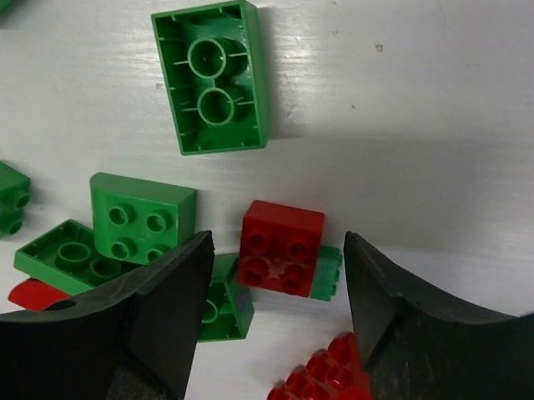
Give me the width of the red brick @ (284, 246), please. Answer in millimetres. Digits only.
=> 31
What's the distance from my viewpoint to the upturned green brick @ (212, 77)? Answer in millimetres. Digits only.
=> 120
